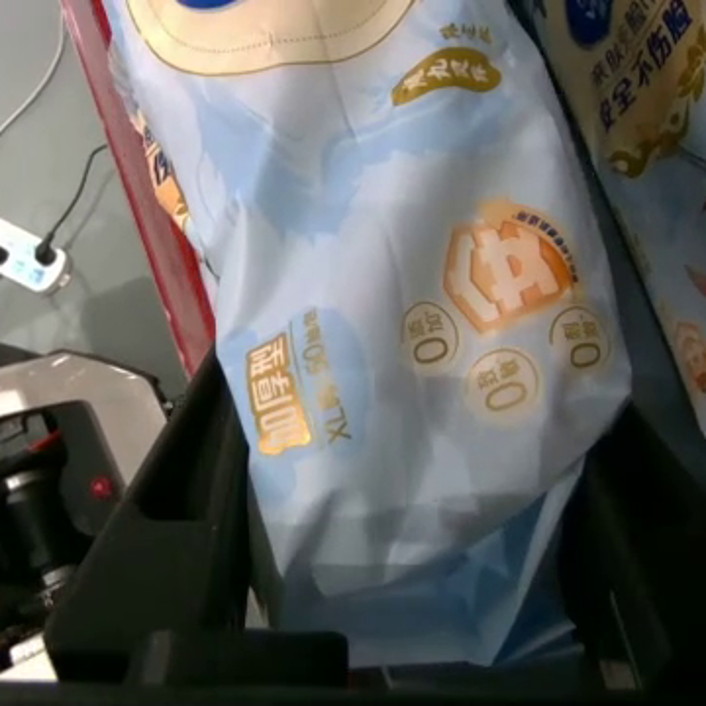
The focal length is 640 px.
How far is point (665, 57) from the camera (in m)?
0.157
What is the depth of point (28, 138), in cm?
122.1
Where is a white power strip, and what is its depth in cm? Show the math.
Pixel: (36, 275)
Opposite edges: (10, 277), (32, 234)
Size in the image = sqrt((32 - 10)**2 + (277 - 234)**2) = 48 px
Real size ~ 8.9 cm
Depth = focal length * real size / size in the image = 640 * 8.9 / 48 = 118.7 cm
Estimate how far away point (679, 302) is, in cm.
17.4
